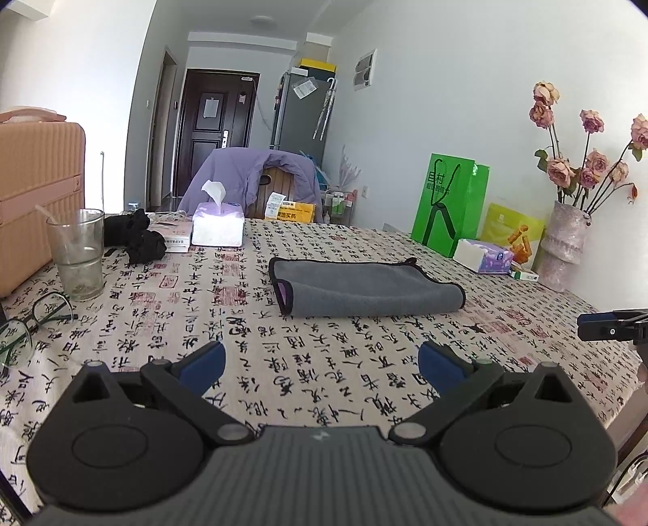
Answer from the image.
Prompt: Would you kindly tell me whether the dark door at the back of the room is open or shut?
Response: Shut

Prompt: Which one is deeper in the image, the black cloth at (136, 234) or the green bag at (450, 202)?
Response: The green bag.

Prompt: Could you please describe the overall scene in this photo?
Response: A table covered with a cloth printed in black and red characters stands in a white-walled room, with a grey cloth lying near its middle. Around it are a pink suitcase, a glass, tissues, a green bag and a vase of pink flowers. A dark door and a chair draped with a purple garment are visible in the background, and black gripper parts fill the foreground.

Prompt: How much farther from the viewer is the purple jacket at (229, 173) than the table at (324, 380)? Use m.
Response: 0.85 m.

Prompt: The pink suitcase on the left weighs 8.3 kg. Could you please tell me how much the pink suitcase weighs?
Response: 8.3 kg

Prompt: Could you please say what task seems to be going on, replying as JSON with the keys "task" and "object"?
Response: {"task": "folding or handling a cloth on a table", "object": "grey cloth with dark edging"}

